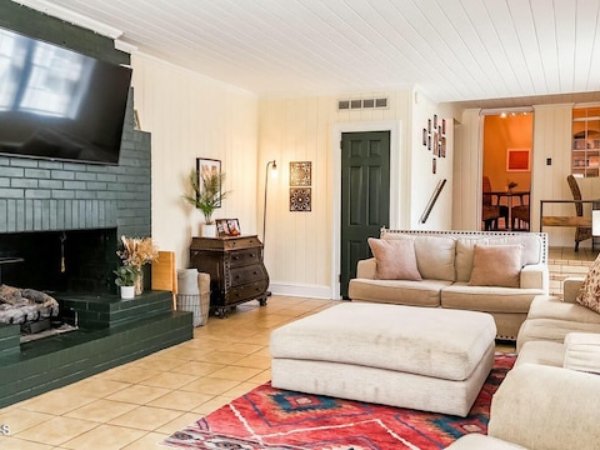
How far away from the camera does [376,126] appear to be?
6.85 m

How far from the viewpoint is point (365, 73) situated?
6.06 metres

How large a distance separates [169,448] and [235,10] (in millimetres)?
2914

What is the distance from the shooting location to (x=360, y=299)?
542cm

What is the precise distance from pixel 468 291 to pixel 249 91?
379 centimetres

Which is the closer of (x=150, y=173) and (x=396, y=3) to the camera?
(x=396, y=3)

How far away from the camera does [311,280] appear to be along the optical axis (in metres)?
7.29

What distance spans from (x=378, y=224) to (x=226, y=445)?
14.6 ft

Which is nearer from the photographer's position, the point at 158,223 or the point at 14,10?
the point at 14,10

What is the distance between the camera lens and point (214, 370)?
161 inches

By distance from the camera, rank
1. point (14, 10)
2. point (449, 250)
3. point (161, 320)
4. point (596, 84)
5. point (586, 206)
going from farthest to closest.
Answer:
point (586, 206) → point (596, 84) → point (449, 250) → point (161, 320) → point (14, 10)

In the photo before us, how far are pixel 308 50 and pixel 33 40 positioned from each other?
7.63 feet

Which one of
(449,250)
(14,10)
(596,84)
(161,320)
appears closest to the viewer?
(14,10)

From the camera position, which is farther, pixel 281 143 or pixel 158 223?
pixel 281 143

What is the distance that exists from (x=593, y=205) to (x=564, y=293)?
5.34 m

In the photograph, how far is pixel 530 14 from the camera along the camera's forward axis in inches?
163

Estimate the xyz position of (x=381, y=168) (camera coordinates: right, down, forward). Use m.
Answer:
(0.98, -0.68, 6.86)

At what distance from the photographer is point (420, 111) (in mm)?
7057

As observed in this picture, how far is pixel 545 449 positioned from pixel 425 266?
13.0ft

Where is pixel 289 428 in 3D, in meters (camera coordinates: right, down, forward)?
(-0.05, 1.06, 3.02)

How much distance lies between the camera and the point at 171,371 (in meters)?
4.08

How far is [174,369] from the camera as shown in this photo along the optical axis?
13.6 feet

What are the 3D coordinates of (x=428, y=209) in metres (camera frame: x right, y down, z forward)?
(1.72, -0.21, 7.68)
